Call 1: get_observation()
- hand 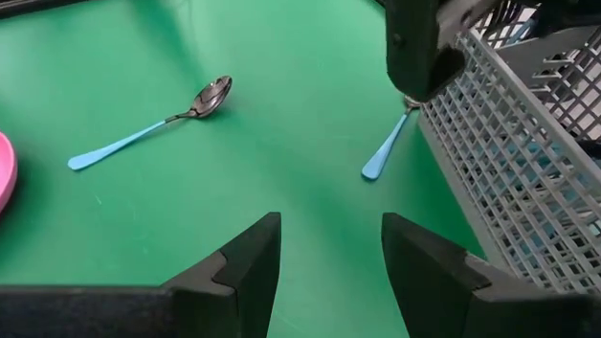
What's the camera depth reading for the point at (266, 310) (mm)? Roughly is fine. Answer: 84
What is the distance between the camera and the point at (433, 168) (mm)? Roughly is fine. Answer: 318
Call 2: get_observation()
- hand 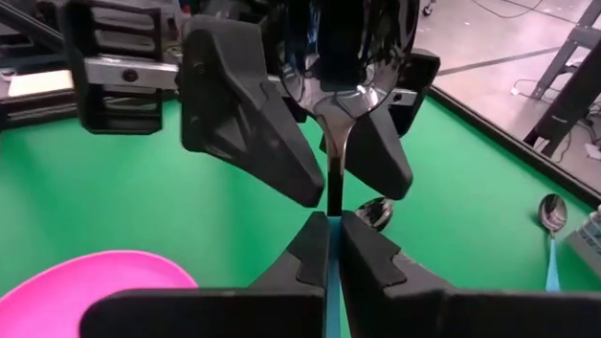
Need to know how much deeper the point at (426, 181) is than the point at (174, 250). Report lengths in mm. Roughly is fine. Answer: 110
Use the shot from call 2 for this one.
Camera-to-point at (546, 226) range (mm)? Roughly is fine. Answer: 395
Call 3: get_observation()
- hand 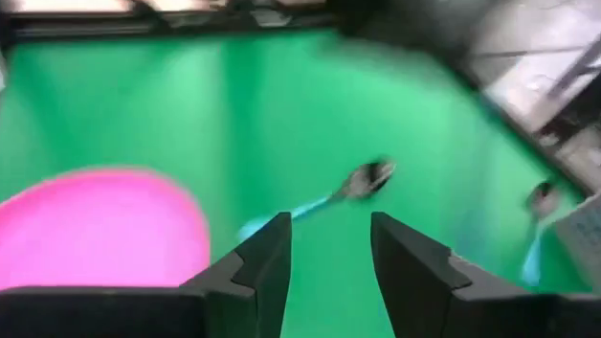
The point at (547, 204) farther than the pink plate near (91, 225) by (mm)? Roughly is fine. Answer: 107
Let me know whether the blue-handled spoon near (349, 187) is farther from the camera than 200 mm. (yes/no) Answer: Yes
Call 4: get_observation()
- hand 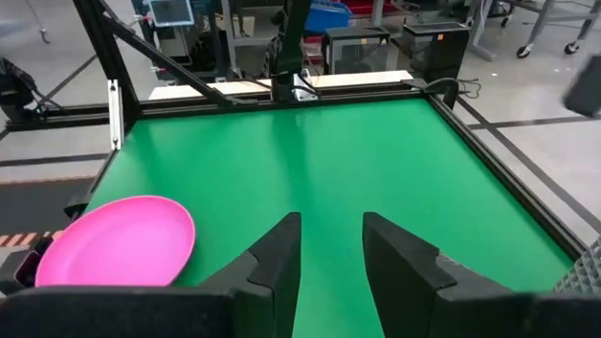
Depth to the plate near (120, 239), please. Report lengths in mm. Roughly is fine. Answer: 457
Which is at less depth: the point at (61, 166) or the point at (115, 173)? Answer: point at (115, 173)
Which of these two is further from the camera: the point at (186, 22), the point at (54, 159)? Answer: point at (186, 22)
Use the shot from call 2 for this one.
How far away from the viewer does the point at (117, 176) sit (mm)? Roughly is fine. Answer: 416
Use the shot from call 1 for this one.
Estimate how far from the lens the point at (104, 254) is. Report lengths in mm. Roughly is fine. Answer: 278
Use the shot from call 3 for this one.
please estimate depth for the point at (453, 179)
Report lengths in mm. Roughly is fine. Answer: 428
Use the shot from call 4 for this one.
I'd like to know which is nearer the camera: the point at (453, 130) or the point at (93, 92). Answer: point at (453, 130)
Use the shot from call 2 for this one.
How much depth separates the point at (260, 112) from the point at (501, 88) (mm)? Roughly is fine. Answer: 2472
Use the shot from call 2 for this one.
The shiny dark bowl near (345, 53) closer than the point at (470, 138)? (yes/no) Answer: Yes
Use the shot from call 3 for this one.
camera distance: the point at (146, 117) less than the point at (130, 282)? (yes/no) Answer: No
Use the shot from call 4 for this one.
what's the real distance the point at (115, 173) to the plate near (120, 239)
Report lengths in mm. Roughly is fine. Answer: 182
